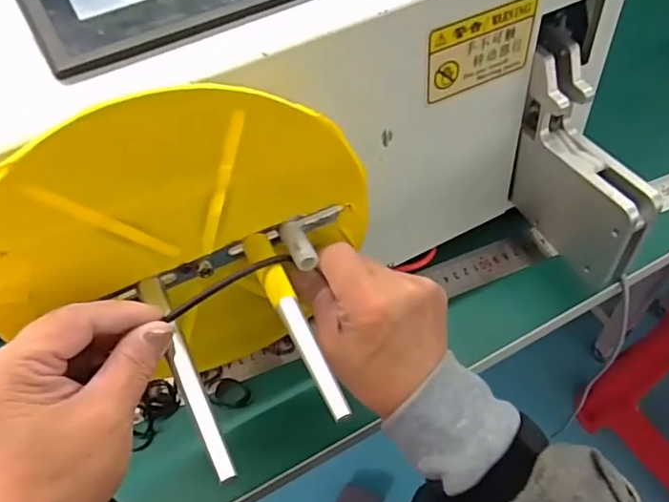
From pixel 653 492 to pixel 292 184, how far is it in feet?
3.456

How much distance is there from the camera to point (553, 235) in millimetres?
444

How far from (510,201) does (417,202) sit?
0.336 ft

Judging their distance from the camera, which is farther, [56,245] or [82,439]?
[56,245]

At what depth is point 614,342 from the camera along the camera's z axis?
1111 millimetres

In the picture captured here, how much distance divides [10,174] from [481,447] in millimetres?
243

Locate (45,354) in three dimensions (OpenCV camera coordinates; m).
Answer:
(-0.114, 0.043, 0.226)

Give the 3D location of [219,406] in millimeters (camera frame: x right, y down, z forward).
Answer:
(-89, 124, 424)

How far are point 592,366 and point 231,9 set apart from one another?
1.159 m

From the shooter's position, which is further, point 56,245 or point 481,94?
point 481,94

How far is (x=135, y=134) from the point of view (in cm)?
24.0

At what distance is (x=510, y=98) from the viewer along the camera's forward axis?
39.8 centimetres

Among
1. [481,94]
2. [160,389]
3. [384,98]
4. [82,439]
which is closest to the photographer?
[82,439]

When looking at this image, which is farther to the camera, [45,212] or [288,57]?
[288,57]

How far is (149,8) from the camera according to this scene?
11.41 inches

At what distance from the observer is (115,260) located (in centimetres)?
27.8

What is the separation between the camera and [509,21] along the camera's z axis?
34.5 centimetres

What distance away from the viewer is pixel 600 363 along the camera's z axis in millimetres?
1155

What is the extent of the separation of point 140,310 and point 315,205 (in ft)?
0.354

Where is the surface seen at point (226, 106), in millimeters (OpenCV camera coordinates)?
(-44, -60, 248)

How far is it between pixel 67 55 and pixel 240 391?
25.4 cm

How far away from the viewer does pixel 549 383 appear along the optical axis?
1249 millimetres

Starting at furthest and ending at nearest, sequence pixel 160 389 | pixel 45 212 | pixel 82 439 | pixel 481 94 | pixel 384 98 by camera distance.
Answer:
pixel 160 389 > pixel 481 94 > pixel 384 98 > pixel 45 212 > pixel 82 439
